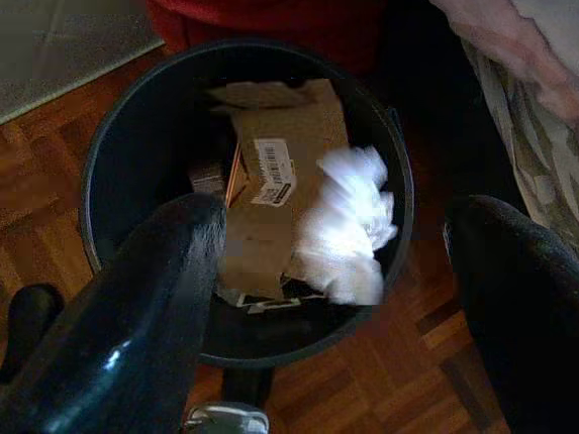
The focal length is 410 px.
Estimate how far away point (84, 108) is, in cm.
63.2
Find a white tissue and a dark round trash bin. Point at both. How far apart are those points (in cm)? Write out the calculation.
White tissue: pixel (347, 226), depth ≈ 38.6 cm
Dark round trash bin: pixel (176, 83), depth ≈ 39.3 cm
Offset across the image ≈ 21.6 cm
Depth offset = 39.3 − 38.6 = 0.7 cm
Total distance = √(offset across the image² + depth offset²) = √(21.6² + 0.7²) = 21.6 cm
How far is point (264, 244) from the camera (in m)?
0.44
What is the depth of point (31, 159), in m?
0.62
